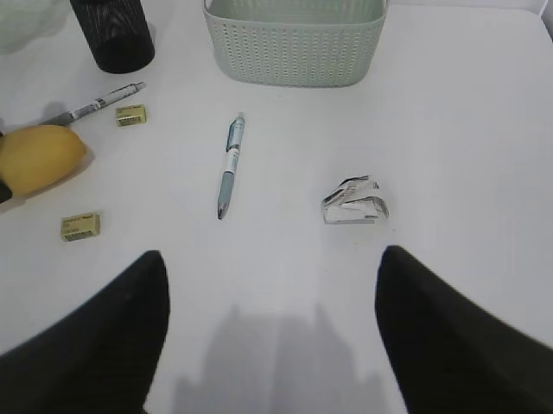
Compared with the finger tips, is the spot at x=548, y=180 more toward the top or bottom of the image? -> The spot at x=548, y=180 is nearer the top of the image than the finger tips.
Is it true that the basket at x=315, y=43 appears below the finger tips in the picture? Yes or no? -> No.
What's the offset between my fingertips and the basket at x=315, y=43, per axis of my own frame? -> 5.2 cm right, 2.8 cm up and 38.5 cm forward, relative to the hand.
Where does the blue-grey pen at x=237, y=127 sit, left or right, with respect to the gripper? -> Left, as far as I can tell.
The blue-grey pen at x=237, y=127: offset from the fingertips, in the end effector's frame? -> The TCP reaches the blue-grey pen at x=237, y=127 after a tool-frame translation of 3.4 cm left, 5.5 cm down and 35.4 cm forward.
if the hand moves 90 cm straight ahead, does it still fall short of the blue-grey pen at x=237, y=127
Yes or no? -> No.
